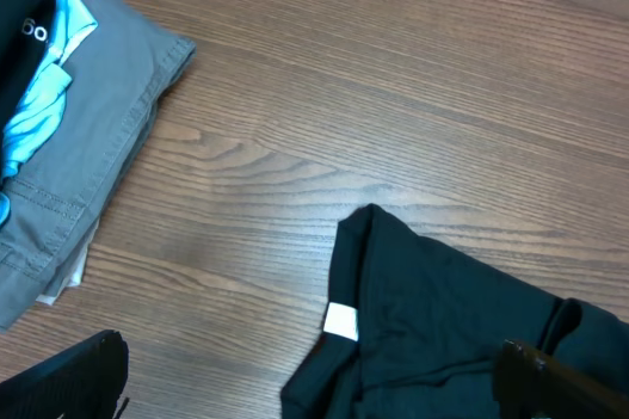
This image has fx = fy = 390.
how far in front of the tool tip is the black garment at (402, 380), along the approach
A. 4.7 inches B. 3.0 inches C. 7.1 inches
C.
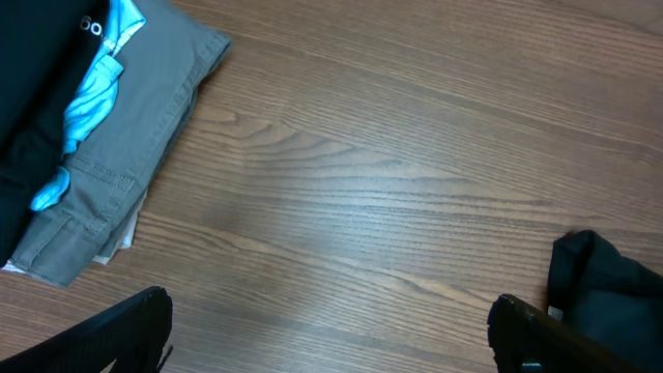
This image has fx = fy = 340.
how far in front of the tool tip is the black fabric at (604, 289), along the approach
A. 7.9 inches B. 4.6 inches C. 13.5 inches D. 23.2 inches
A.
